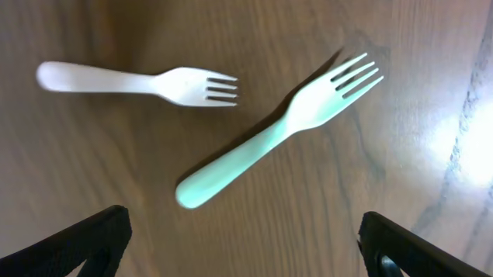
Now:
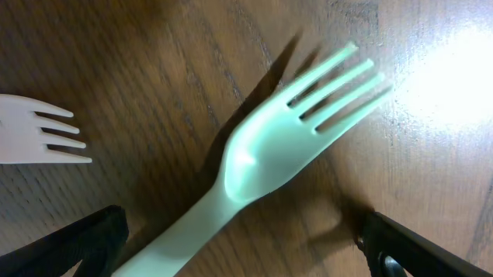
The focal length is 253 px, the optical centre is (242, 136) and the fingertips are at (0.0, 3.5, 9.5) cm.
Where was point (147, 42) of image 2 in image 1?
[274, 51]
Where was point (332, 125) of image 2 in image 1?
[351, 94]
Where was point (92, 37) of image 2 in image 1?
[247, 46]
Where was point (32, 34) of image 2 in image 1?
[218, 43]
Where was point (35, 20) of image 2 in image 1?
[222, 37]
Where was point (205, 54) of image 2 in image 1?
[301, 60]
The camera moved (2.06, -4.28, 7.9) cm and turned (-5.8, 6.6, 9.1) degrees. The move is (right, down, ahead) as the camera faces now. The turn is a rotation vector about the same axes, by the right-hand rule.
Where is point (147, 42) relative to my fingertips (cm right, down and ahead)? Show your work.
Same point in image 1: (274, 51)
Lens distortion: small
Corrected for the turn = (274, 51) rotated by (5.8, -6.6, -9.1) degrees = (229, 20)
Parallax in x = 229 − 147 = 82 px
Pixels from centre = 229 − 242 = -13 px
Depth = (focal length × move right − pixels from centre × move ahead) / parallax = (253 × 2.06 − (-13) × 7.9) / 82 = (521.18 − (-102.7)) / 82 = 623.88 / 82 = 7.6 cm
Right of the camera = (x − centre x) × depth / focal length = (147 − 242) × 7.6 / 253 = -2.9 cm
Down from the camera = (y − centre y) × depth / focal length = (42 − 136) × 7.6 / 253 = -2.8 cm
Offset = (right, down, depth) − fingertips = (-2.9, -2.8, 7.6) − (0.0, 3.5, 9.5) = (-2.9, -6.3, -1.9) cm
Between the fingers? no
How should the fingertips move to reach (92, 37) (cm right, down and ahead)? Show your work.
Same point in image 1: (247, 46)
Lens distortion: small
Corrected for the turn = (247, 46) rotated by (5.8, -6.6, -9.1) degrees = (200, 18)
Parallax in x = 200 − 92 = 108 px
Pixels from centre = 200 − 242 = -42 px
Depth = (focal length × move right − pixels from centre × move ahead) / parallax = (253 × 2.06 − (-42) × 7.9) / 108 = (521.18 − (-331.8)) / 108 = 852.98 / 108 = 7.9 cm
Right of the camera = (x − centre x) × depth / focal length = (92 − 242) × 7.9 / 253 = -4.7 cm
Down from the camera = (y − centre y) × depth / focal length = (37 − 136) × 7.9 / 253 = -3.1 cm
Offset = (right, down, depth) − fingertips = (-4.7, -3.1, 7.9) − (0.0, 3.5, 9.5) = (-4.7, -6.6, -1.6) cm
Between the fingers? no
